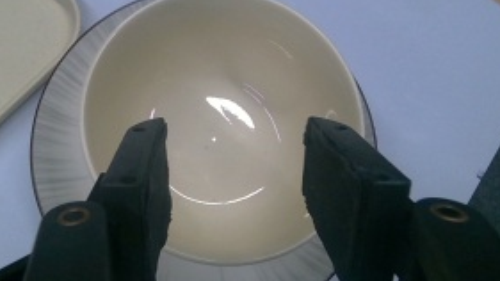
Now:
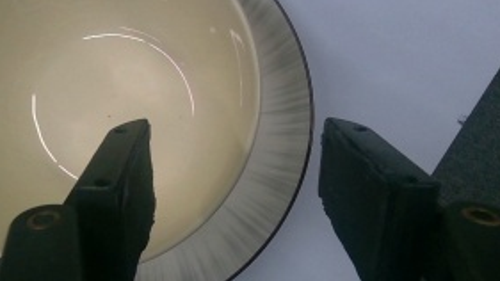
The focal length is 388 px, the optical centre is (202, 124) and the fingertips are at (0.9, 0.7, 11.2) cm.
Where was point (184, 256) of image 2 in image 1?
out of view
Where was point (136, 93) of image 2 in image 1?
[230, 129]
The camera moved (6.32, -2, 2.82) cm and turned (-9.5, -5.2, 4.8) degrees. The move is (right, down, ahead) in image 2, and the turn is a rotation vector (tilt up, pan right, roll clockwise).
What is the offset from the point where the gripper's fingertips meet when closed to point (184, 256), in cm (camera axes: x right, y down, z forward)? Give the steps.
In image 1: out of view, so can't triangulate
Estimated depth ≈ 16.4 cm
Right of the camera = (x - centre x) · depth / focal length = (184 - 202) · 16.4 / 388 = -0.8 cm
Down from the camera = (y - centre y) · depth / focal length = (256 - 124) · 16.4 / 388 = 5.6 cm
Offset = (right, down, depth) - fingertips = (-0.8, 5.6, 16.4) - (0.9, 0.7, 11.2) = (-1.7, 4.9, 5.2) cm
If I closed now, would that point be between the fingertips? no
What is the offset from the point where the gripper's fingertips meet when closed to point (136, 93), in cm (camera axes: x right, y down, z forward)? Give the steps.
In image 1: (230, 129)
Lens distortion: small
With the camera's turn undone = (230, 129) rotated by (9.5, 5.2, -4.8) degrees = (264, 60)
Disparity in x = 264 - 136 = 128 px
Pixels from centre = 264 - 202 = 62 px
Depth = (focal length · move right - pixels from centre · move ahead) / disparity = (388 · 6.32 - 62 · 2.82) / 128 = (2452.16 - 174.84) / 128 = 2277.32 / 128 = 17.8 cm
Right of the camera = (x - centre x) · depth / focal length = (136 - 202) · 17.8 / 388 = -3.0 cm
Down from the camera = (y - centre y) · depth / focal length = (93 - 124) · 17.8 / 388 = -1.4 cm
Offset = (right, down, depth) - fingertips = (-3.0, -1.4, 17.8) - (0.9, 0.7, 11.2) = (-3.9, -2.1, 6.6) cm
If I closed now, would that point be between the fingertips? no
